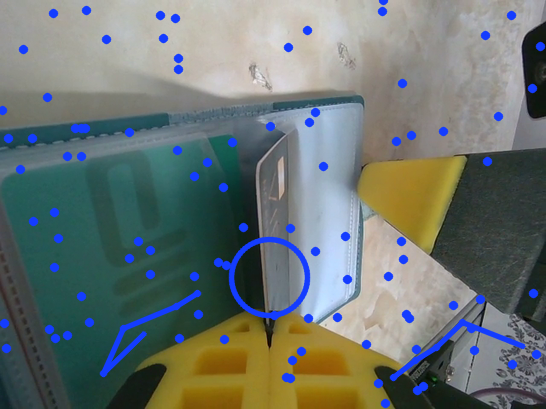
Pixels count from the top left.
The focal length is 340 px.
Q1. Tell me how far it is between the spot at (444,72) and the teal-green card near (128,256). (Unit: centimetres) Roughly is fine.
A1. 23 centimeters.

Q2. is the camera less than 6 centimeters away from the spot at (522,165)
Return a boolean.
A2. False

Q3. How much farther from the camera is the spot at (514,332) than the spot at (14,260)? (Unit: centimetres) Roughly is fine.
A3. 45 centimeters.

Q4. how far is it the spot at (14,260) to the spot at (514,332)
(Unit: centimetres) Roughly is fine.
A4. 65 centimeters.

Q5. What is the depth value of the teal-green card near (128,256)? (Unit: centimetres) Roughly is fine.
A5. 8 centimeters.

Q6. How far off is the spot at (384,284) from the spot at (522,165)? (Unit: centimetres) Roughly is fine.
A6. 13 centimeters.

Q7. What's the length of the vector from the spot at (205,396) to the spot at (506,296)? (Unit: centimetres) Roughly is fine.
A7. 11 centimeters.

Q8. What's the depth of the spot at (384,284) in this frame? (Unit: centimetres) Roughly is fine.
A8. 22 centimeters.

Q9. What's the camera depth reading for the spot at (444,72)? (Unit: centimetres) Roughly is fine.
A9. 23 centimeters.

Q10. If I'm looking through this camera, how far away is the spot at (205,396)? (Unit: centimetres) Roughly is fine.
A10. 6 centimeters.

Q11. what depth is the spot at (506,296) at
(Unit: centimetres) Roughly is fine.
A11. 11 centimeters.

